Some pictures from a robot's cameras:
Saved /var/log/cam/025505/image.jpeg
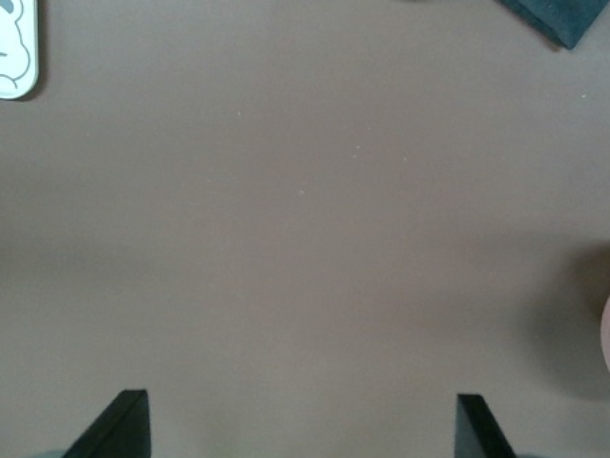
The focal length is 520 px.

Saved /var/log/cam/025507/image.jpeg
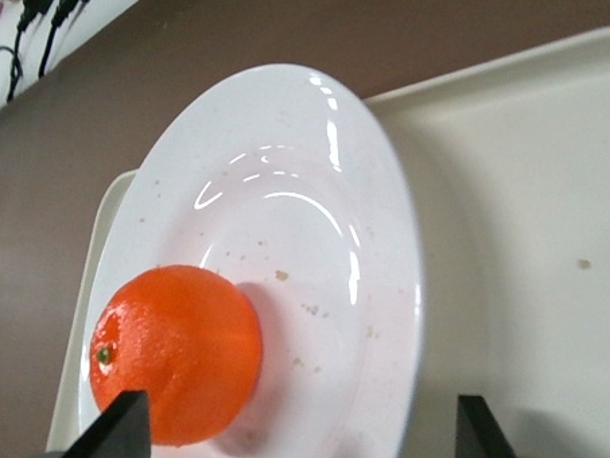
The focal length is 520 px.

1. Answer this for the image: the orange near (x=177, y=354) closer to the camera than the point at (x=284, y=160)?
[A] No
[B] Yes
B
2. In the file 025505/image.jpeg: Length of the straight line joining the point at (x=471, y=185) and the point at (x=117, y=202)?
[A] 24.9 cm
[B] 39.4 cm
B
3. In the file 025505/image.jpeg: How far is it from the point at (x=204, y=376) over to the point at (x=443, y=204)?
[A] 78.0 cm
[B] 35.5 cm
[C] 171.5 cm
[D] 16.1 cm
B
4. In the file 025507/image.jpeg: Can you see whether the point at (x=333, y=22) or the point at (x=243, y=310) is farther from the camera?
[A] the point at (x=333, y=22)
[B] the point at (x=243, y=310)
A
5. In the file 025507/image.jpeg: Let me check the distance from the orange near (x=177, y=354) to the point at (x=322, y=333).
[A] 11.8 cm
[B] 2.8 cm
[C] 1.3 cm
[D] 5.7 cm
D
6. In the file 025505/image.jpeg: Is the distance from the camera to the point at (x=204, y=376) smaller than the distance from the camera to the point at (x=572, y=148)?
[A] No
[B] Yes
A
